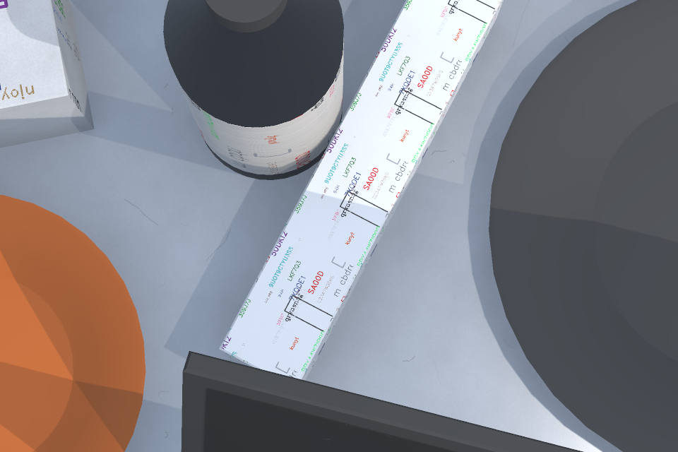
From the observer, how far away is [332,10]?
58.6 cm

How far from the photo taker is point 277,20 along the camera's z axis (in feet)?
1.812

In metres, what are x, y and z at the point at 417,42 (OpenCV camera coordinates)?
(0.035, -0.082, 0.688)

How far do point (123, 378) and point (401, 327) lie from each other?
13.0cm

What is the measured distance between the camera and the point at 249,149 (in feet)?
2.146

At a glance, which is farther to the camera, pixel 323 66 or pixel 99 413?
pixel 99 413

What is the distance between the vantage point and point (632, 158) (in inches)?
28.59

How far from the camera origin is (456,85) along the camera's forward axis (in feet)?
2.253

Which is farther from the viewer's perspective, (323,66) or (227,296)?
(227,296)

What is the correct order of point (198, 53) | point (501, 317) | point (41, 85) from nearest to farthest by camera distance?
point (198, 53) → point (41, 85) → point (501, 317)

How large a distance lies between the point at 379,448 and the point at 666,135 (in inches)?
10.50

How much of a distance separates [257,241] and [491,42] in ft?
0.482

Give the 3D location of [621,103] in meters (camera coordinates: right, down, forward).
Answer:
(0.133, -0.058, 0.726)

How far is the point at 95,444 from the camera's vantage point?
0.696 meters

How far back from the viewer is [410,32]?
2.261 ft

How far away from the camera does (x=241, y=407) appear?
532mm

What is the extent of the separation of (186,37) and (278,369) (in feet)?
0.540

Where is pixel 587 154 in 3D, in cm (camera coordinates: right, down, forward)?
(11.6, -3.4, 72.3)

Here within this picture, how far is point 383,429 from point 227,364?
57 millimetres

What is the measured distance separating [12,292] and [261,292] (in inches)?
4.96

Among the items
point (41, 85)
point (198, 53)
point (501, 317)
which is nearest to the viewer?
point (198, 53)

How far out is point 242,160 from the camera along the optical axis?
68.6 cm

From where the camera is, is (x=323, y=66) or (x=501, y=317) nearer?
(x=323, y=66)
